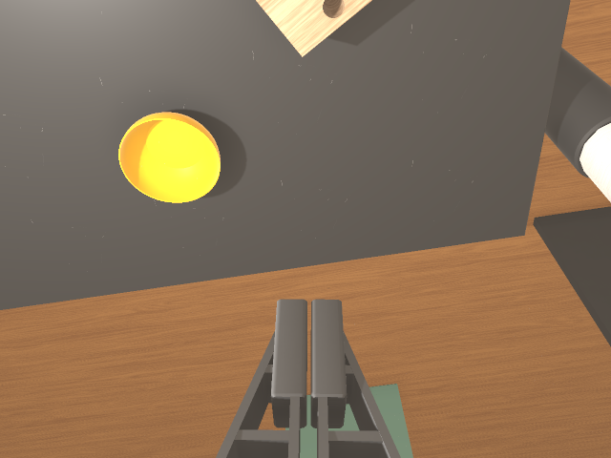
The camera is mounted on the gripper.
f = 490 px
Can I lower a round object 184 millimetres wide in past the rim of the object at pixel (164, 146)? nope
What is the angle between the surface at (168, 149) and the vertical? 90 deg
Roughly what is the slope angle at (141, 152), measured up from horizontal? 44 deg
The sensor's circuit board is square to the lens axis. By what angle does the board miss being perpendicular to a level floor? 50 deg
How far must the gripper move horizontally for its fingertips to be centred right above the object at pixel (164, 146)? 220 millimetres
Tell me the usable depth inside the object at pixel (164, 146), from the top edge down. 39 millimetres
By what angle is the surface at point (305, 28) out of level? 0 deg
